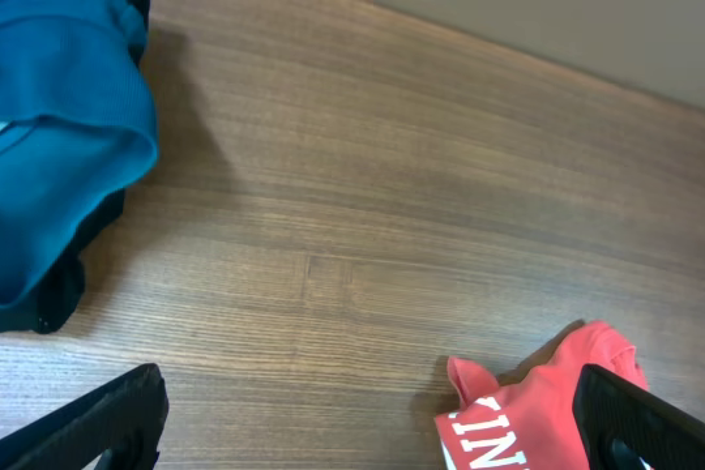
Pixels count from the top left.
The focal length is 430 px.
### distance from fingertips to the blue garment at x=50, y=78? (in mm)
roughly 248 mm

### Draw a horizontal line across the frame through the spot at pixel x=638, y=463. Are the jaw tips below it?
no

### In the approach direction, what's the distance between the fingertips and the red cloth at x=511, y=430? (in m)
roughly 0.152 m

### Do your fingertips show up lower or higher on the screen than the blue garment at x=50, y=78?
lower

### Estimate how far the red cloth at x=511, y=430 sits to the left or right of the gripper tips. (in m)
right by 0.104 m

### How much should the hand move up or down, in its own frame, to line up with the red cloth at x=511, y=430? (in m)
down by 0.201 m

